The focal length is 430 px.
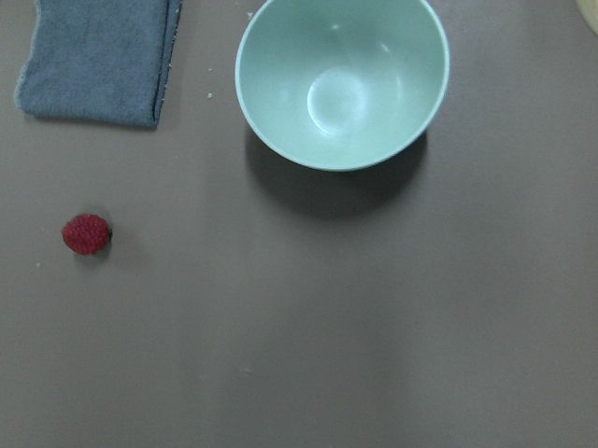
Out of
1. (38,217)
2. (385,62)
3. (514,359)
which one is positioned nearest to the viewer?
(514,359)

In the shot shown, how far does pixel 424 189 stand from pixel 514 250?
0.073 metres

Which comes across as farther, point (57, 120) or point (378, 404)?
point (57, 120)

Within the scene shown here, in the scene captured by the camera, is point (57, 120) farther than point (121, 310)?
Yes

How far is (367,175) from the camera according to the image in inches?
12.47

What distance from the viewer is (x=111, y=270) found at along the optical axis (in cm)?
33.9

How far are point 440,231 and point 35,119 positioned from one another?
34.4 centimetres

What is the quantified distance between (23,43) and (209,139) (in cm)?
19.9

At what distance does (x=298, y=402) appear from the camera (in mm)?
304

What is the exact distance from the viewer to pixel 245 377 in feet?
1.025

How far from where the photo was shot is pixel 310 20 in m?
0.309

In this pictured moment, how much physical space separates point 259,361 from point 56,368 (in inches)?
6.38

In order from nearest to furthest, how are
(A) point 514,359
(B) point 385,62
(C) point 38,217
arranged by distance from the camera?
(A) point 514,359, (B) point 385,62, (C) point 38,217

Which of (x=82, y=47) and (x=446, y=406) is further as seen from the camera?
(x=82, y=47)

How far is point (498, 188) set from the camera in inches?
11.87

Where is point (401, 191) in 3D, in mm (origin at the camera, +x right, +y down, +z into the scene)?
(73, -22, 311)

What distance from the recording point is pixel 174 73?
13.87 inches

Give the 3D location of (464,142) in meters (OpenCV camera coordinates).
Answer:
(0.118, -0.057, 0.308)

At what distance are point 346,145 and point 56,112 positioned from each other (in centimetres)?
23.8

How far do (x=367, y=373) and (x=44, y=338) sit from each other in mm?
252

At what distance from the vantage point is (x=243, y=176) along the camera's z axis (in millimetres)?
332

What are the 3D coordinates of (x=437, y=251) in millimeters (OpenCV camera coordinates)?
(96, 20, 303)

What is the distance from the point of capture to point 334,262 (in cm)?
31.3
